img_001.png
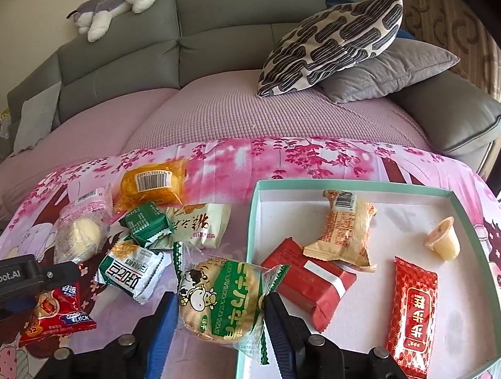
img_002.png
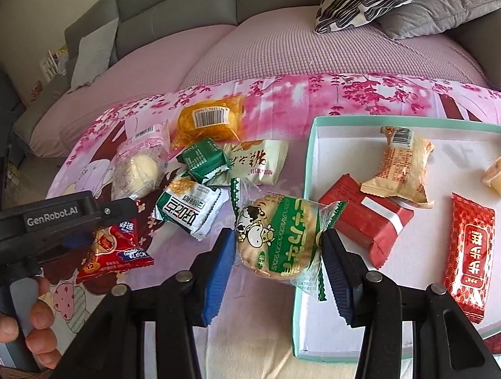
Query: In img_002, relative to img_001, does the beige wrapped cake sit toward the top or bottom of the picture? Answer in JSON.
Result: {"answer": "top"}
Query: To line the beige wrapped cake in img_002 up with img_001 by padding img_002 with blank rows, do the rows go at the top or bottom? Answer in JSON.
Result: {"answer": "top"}
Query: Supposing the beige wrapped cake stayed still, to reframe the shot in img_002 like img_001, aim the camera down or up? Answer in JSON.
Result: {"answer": "up"}
